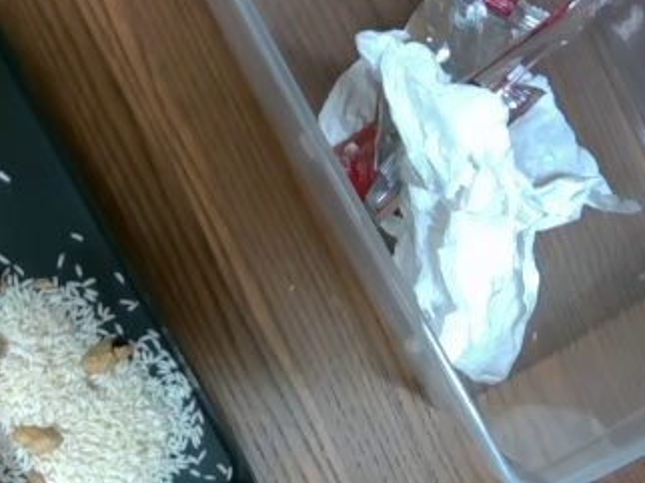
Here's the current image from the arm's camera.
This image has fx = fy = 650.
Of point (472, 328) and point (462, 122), point (462, 122) is higher.
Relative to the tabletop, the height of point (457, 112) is 3 inches.
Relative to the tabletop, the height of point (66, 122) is 0 inches.
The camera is 12 inches above the tabletop.
